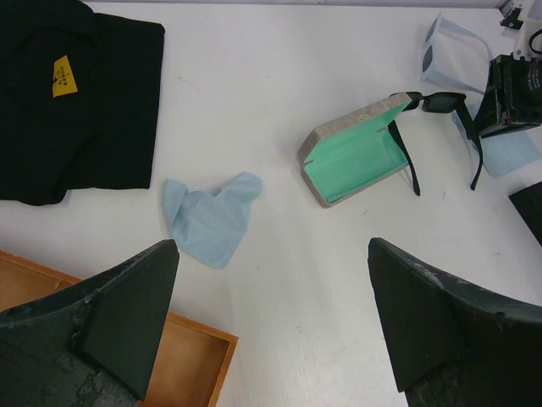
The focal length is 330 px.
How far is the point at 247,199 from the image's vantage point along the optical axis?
0.410 metres

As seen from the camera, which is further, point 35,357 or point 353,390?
point 353,390

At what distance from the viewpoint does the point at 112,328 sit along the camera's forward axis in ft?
0.290

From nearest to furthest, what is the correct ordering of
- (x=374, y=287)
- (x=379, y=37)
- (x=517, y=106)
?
(x=374, y=287), (x=517, y=106), (x=379, y=37)

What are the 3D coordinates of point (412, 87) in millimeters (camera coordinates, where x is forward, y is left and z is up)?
(562, -232, 197)

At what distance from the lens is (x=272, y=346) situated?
35.8cm

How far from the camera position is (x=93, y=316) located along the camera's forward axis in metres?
0.080

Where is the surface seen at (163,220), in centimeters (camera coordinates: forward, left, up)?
(38.2, 13.1, -2.0)

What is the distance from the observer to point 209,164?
0.423 m

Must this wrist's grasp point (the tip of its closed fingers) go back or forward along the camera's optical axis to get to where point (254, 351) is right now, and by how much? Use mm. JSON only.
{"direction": "forward", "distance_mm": 203}

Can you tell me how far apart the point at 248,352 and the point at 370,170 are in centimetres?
29.1

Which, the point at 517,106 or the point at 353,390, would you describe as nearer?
the point at 353,390

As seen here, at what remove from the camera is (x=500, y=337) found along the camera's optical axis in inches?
2.41

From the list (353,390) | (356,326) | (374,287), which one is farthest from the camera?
(356,326)

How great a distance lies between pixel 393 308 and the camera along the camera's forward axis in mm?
116

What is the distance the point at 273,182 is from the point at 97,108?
0.769 feet

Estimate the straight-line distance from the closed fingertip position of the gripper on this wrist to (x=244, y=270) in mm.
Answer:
243

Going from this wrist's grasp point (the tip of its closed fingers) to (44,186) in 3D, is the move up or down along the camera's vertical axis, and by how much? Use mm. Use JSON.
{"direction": "up", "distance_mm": 36}

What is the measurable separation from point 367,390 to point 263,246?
19.7 cm

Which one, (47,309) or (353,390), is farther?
(353,390)

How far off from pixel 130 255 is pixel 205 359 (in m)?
0.136

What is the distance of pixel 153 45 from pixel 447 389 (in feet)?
1.669

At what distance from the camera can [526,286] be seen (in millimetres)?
464

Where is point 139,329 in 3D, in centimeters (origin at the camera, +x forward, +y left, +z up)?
(10.6, 4.4, -4.1)

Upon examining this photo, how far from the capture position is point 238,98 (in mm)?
471

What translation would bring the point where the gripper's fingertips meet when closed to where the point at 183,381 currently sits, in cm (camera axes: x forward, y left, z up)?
(17.4, 8.9, -15.7)

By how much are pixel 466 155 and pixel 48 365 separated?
59.6cm
